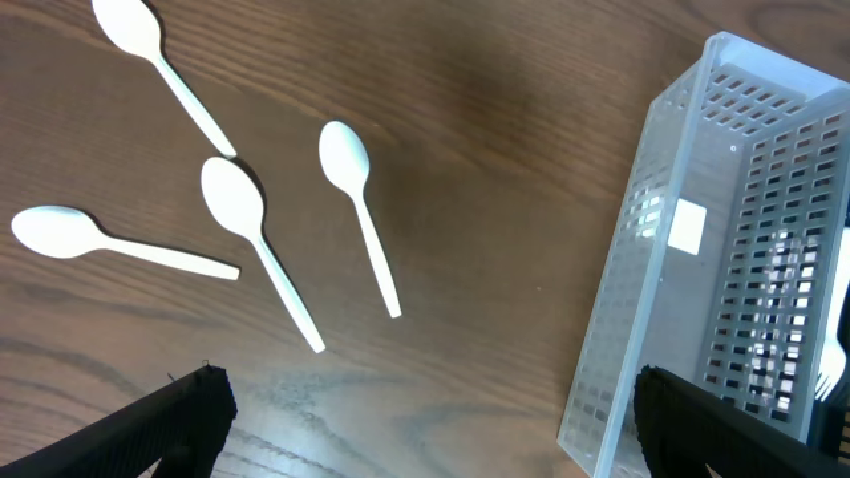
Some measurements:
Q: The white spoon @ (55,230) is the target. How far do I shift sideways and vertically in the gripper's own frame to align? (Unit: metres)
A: left: 0.278 metres / down: 0.062 metres
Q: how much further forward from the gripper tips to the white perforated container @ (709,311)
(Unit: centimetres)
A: 23.8 centimetres
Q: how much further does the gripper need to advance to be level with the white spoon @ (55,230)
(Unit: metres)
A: 0.217 metres
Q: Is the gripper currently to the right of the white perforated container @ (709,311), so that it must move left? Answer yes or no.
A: no
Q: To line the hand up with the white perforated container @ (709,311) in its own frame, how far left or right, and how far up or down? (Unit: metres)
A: right: 0.247 metres / down: 0.149 metres
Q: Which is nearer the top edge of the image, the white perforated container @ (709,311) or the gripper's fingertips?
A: the white perforated container @ (709,311)
